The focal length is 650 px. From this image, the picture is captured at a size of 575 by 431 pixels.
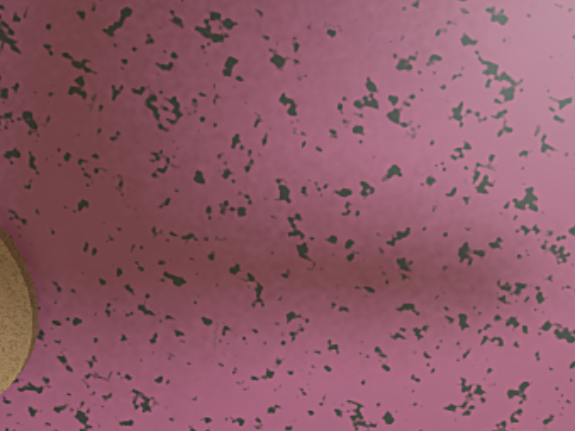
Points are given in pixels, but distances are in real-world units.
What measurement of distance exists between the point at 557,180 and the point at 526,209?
0.040 feet

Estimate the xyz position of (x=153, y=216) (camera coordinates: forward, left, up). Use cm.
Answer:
(20.8, 4.1, 0.0)

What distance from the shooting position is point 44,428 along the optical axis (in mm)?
245

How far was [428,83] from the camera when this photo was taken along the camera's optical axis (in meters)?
0.181

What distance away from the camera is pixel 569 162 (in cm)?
18.2

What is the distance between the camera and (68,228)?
0.214 meters

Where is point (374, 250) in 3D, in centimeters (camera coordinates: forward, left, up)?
(20.1, -2.7, -1.1)

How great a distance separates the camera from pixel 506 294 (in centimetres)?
20.0

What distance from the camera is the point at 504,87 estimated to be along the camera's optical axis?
177 millimetres

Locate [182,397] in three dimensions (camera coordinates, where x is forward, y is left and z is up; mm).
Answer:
(232, 36, -63)

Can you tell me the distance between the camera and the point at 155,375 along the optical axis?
23.0 centimetres

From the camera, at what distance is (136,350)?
22.7 cm

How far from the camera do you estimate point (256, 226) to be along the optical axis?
20.4cm
